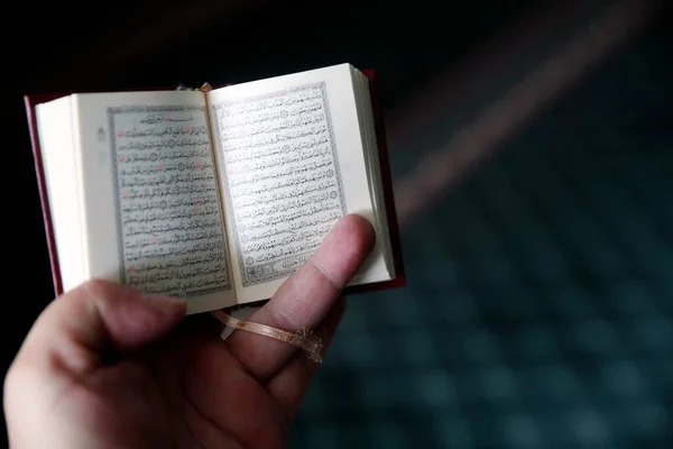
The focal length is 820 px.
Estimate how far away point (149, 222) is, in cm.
26.1
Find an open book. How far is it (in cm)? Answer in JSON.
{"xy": [214, 185], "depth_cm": 27.2}
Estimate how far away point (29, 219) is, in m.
0.378
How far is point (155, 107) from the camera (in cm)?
26.5
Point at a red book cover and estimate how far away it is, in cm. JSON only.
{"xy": [384, 174], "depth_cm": 28.9}
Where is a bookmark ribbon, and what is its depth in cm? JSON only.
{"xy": [277, 335], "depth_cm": 26.9}
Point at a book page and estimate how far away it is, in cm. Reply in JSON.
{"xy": [287, 172], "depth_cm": 27.2}
